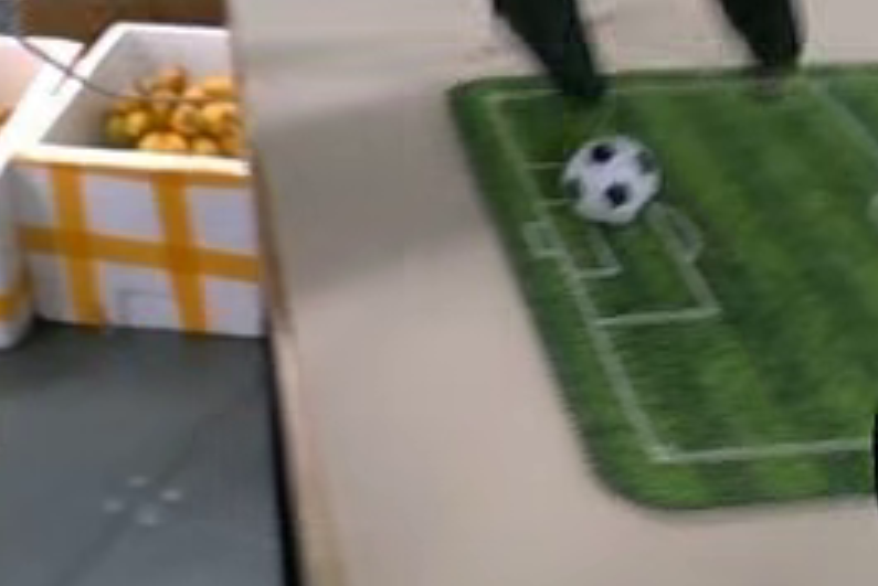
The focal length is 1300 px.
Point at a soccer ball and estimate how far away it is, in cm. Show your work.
Pixel: (614, 177)
Edges: (578, 213), (643, 147)
Size in the image = √((643 − 578)² + (213 − 147)²) = 93 px
True size ≈ 2.3 cm
Distance = focal length × true size ÷ size in the image = 1300 × 2.3 ÷ 93 = 32.2 cm
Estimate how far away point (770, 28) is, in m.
0.357
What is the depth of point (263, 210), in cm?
34.2
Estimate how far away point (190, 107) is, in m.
1.609
